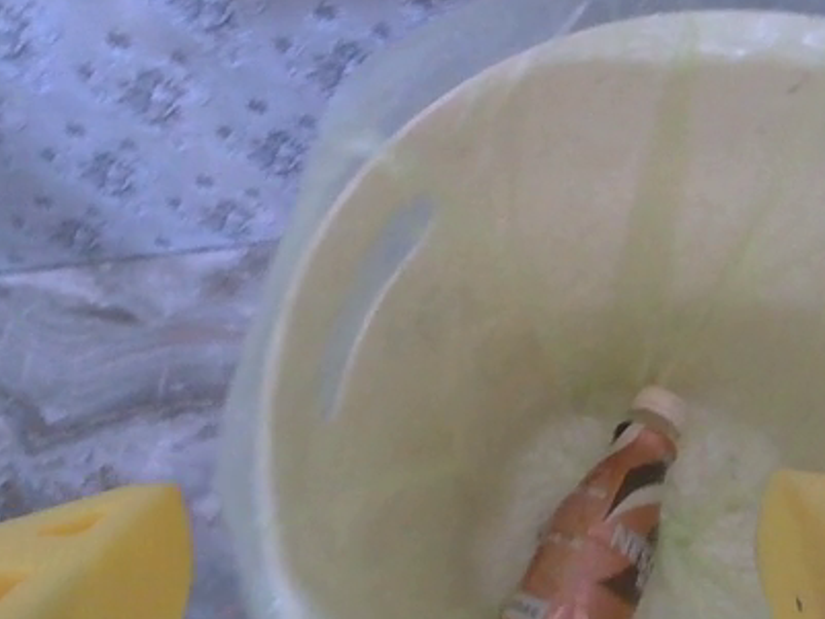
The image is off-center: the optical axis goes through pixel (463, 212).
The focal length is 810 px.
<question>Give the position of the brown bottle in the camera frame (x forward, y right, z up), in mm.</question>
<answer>398, 66, -169</answer>
